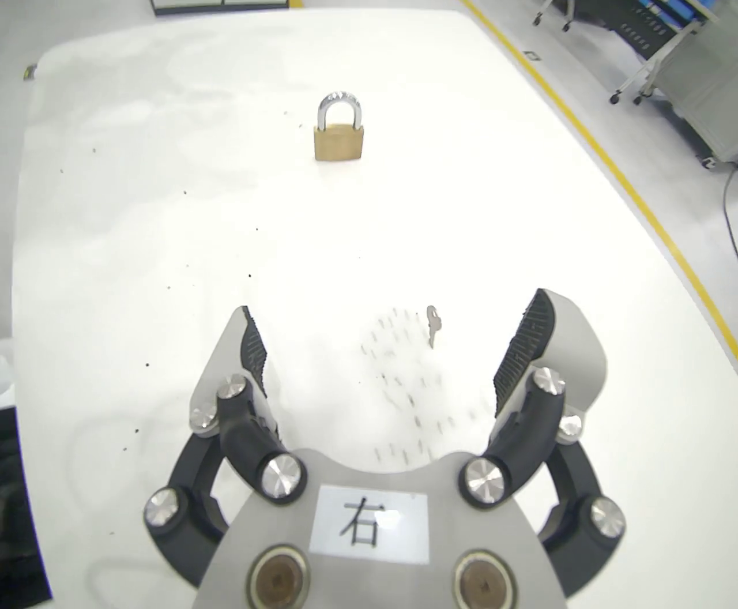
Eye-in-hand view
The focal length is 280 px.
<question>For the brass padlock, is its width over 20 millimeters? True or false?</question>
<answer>true</answer>
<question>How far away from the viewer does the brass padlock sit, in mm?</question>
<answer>approximately 241 millimeters</answer>
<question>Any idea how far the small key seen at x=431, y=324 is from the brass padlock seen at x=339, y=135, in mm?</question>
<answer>approximately 184 millimeters</answer>
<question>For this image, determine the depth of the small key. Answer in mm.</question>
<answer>approximately 219 millimeters</answer>
